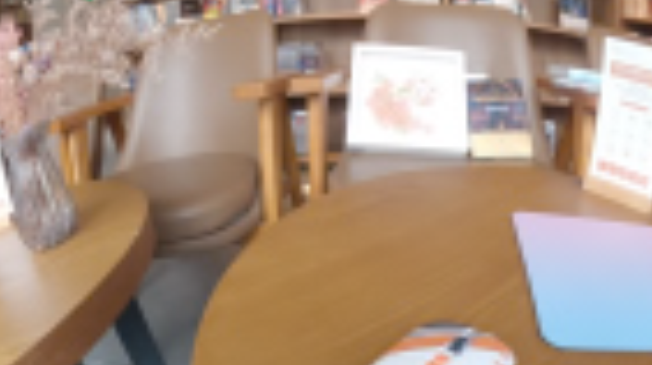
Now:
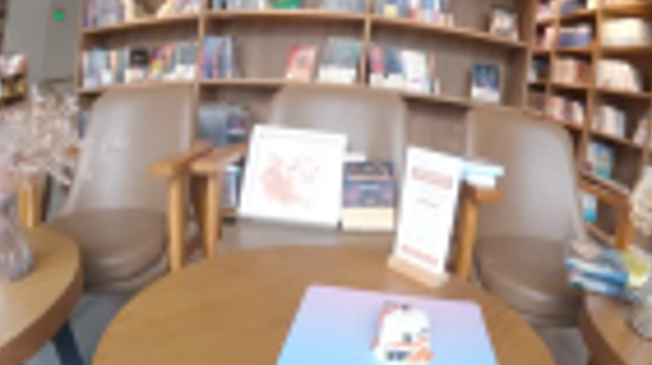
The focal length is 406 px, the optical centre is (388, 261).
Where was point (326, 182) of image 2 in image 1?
[447, 104]
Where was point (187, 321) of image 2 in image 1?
[353, 273]
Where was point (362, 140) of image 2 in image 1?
[481, 58]
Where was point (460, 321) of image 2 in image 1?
out of view
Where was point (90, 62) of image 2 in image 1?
[133, 19]
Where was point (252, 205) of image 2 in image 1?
[360, 134]
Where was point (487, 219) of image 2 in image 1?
hidden
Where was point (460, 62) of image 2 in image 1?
out of view
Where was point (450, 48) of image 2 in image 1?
out of view
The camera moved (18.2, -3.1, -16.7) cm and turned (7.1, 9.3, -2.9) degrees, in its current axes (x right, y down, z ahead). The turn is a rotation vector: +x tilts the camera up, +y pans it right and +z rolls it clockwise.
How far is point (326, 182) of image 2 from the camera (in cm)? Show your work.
Same point in image 1: (447, 104)
Lens distortion: too large to triangulate
Estimated depth ≈ 113.7 cm
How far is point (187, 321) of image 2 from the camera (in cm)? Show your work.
Same point in image 1: (353, 273)
Lens distortion: too large to triangulate
Estimated depth ≈ 48.3 cm
